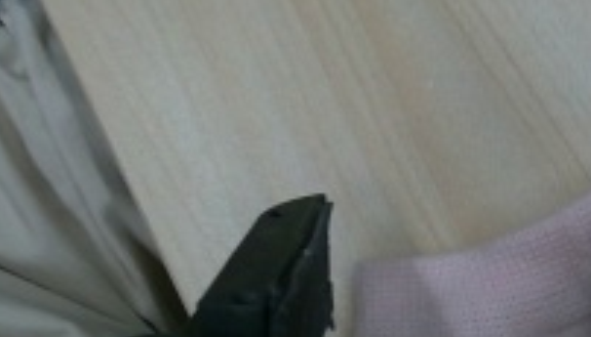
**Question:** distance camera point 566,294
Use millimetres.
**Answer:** 97 mm.

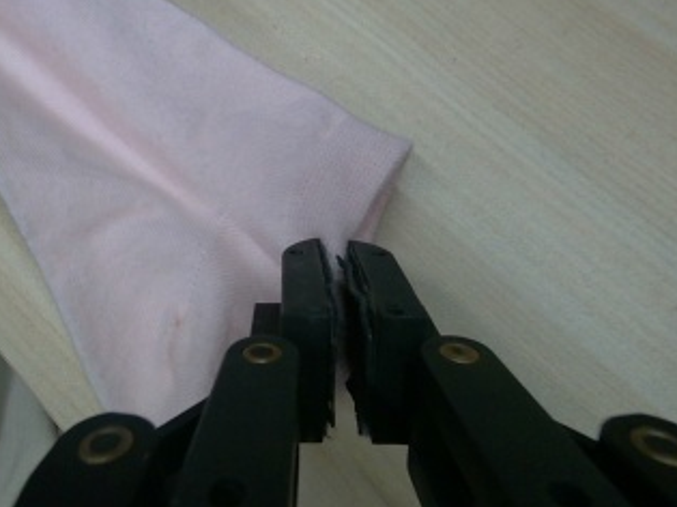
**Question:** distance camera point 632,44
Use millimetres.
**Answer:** 139 mm.

